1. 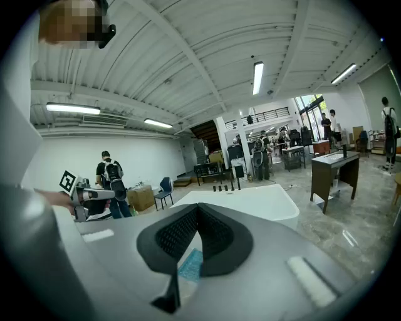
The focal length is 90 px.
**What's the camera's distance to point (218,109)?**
Roughly 11.7 ft from the viewpoint.

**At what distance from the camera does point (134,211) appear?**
Approximately 6.9 ft.

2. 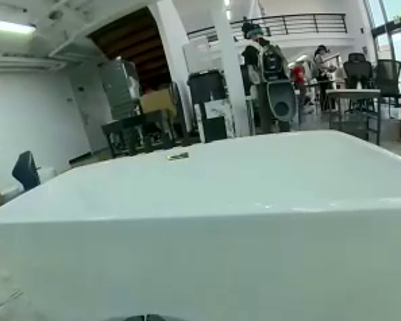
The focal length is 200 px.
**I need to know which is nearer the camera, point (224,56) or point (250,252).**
Point (250,252) is closer to the camera.

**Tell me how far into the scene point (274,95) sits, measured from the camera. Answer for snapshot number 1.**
Roughly 8.1 ft from the viewpoint.

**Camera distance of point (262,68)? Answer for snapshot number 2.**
About 7.8 ft.

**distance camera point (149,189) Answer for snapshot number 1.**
Looks like 9.0 ft.

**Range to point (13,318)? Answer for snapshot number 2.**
It's about 1.8 ft away.

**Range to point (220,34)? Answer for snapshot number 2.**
About 9.9 ft.

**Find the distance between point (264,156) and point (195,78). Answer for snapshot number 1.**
It's about 9.2 ft.

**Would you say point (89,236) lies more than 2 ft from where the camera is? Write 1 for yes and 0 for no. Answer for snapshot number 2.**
0

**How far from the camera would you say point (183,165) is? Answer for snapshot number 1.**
It's roughly 19.5 ft from the lens.

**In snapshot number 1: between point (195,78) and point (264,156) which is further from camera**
Point (264,156) is the farther one.

